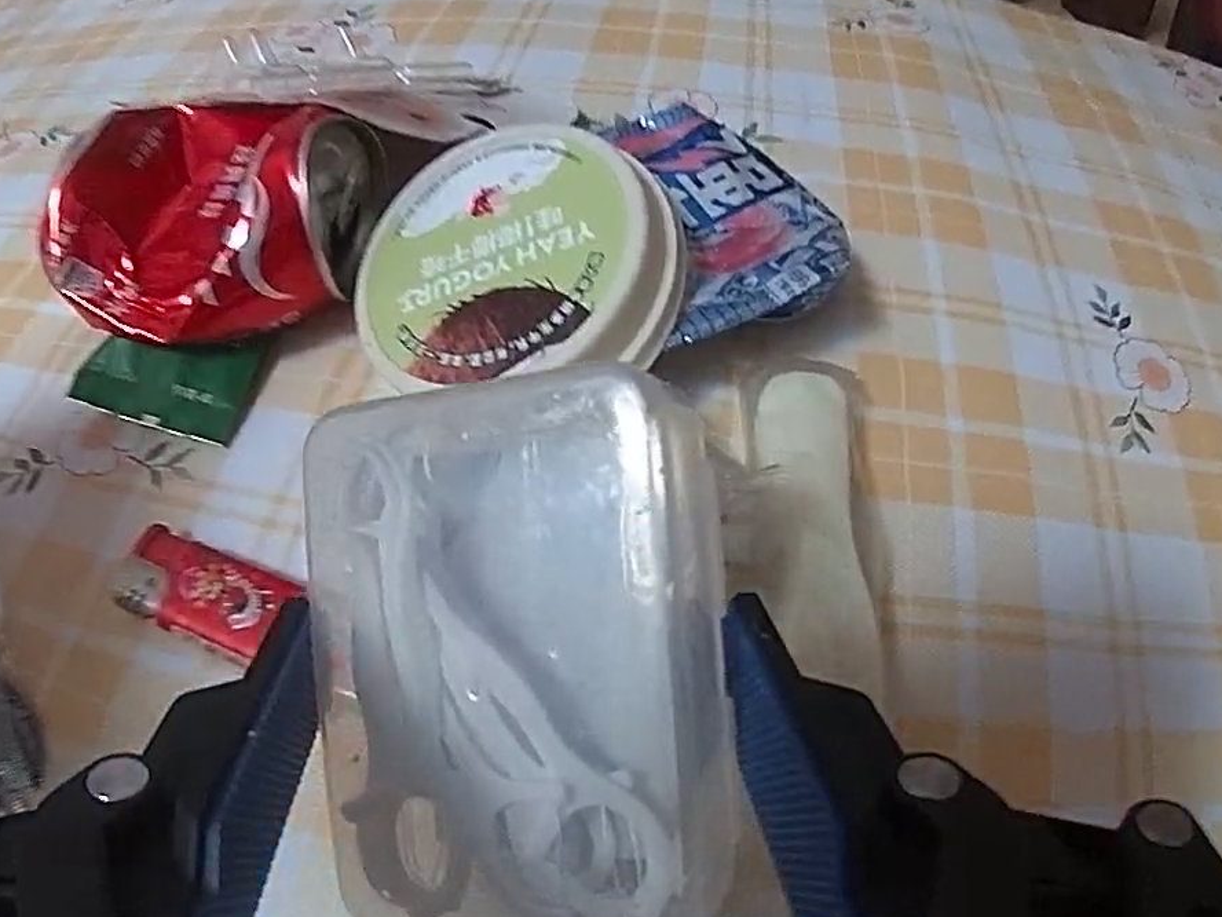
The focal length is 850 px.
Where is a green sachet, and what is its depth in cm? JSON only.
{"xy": [172, 393], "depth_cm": 22.5}
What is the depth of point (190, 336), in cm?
22.0
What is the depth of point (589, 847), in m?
0.104
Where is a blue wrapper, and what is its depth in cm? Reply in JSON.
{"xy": [743, 227], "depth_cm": 22.7}
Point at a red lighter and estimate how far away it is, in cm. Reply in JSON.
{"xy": [213, 592], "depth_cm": 18.1}
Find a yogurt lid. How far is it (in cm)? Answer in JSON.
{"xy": [523, 269], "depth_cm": 20.0}
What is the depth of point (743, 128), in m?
0.298
